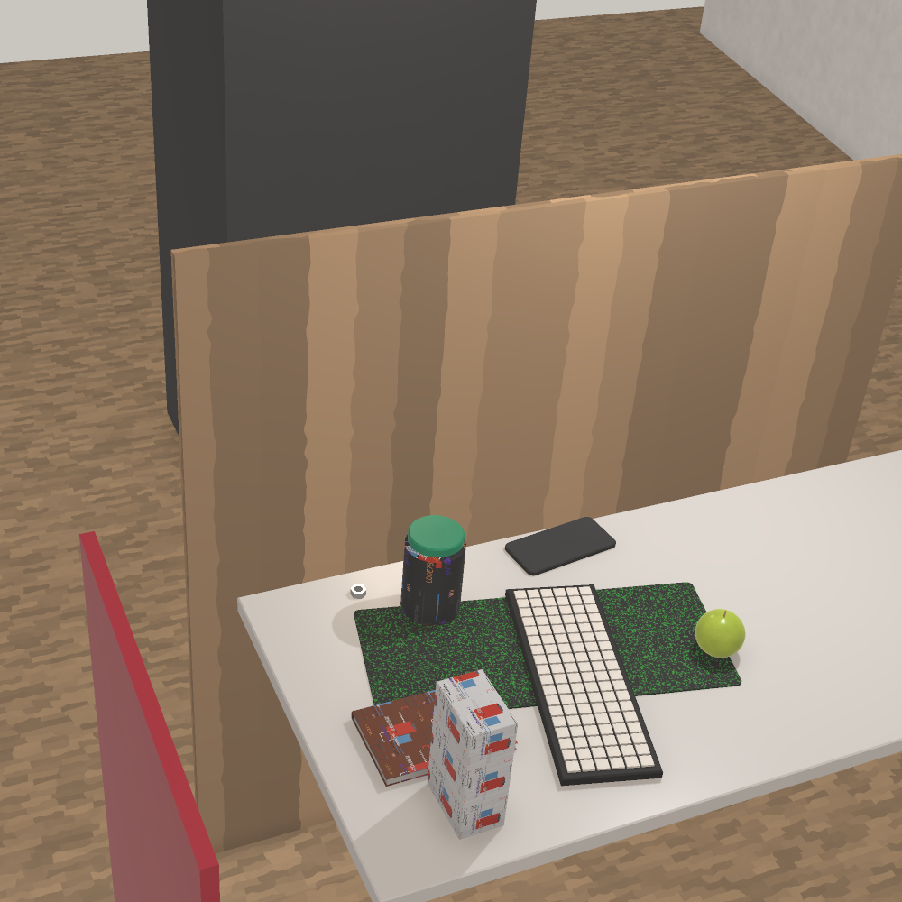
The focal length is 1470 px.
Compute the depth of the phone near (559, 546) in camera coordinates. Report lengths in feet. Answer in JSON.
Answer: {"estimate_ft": 7.2}
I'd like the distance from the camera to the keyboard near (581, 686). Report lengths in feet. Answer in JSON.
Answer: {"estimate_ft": 6.3}
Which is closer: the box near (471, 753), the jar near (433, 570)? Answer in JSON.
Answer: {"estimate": "box"}
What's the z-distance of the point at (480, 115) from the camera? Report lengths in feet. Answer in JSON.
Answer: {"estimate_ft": 10.0}
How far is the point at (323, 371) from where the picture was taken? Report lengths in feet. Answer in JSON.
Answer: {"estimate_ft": 7.2}
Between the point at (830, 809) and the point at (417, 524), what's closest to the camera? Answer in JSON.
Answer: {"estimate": "point at (417, 524)"}
